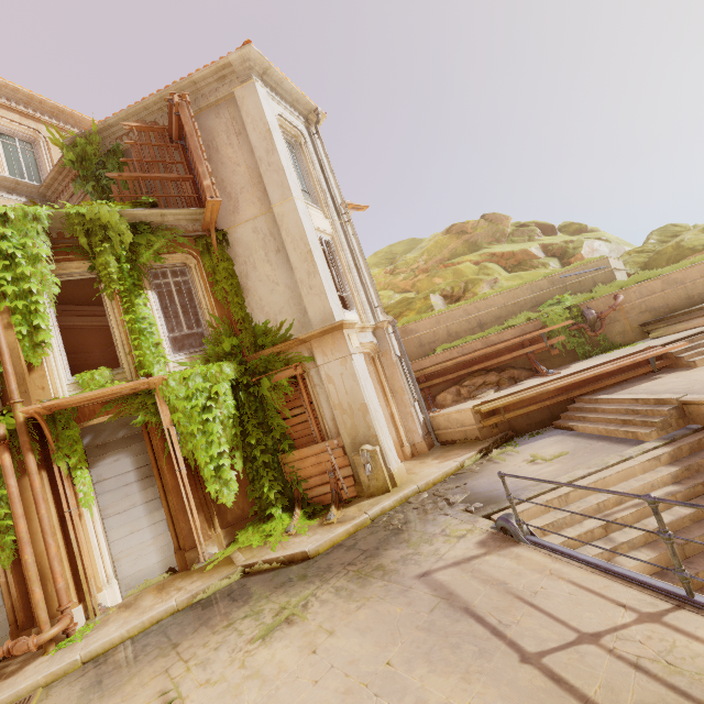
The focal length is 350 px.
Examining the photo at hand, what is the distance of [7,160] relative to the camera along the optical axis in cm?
1249

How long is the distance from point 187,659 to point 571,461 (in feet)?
25.2

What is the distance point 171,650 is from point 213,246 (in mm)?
9134

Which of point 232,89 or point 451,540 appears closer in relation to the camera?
point 451,540

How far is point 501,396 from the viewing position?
10.6m

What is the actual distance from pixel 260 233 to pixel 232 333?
304 cm

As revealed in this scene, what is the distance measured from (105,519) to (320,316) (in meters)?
6.95

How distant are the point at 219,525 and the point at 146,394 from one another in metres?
3.82

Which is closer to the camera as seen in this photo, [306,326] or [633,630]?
[633,630]

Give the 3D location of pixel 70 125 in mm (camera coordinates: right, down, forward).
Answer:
(-11390, -9161, 14266)

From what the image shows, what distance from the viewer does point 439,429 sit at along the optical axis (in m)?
11.7

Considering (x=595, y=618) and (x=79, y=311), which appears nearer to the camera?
(x=595, y=618)

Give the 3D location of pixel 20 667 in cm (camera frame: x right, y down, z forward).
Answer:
(-587, 558, 623)

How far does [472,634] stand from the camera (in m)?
3.80

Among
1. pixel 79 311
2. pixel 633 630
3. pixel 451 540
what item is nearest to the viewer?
pixel 633 630

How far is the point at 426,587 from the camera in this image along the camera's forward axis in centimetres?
484

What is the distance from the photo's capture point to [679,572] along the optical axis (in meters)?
3.30

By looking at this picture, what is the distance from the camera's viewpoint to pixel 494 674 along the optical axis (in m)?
3.25

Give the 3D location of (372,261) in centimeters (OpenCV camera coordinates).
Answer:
(188, -836, 3244)

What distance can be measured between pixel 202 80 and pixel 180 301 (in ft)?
25.4

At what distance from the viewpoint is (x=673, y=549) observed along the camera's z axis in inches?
130

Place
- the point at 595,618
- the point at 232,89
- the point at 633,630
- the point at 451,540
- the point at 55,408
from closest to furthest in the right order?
the point at 633,630
the point at 595,618
the point at 451,540
the point at 55,408
the point at 232,89

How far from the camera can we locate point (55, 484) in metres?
7.54
